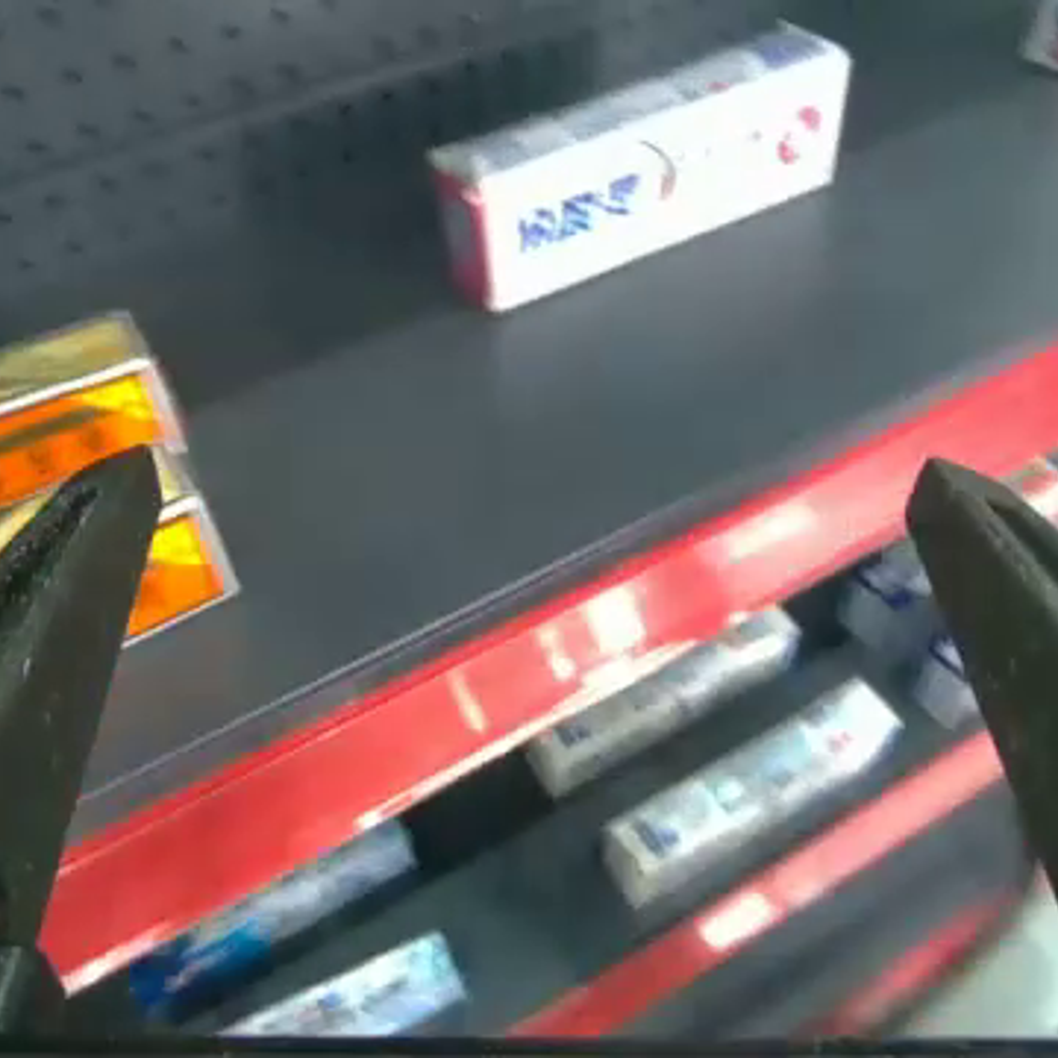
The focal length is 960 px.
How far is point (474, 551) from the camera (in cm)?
31.4
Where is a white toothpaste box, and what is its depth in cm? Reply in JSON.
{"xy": [580, 189], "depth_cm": 39.4}
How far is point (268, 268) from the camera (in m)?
0.443
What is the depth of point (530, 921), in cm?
64.8
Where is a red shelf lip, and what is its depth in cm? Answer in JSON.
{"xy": [254, 821], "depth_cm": 28.1}
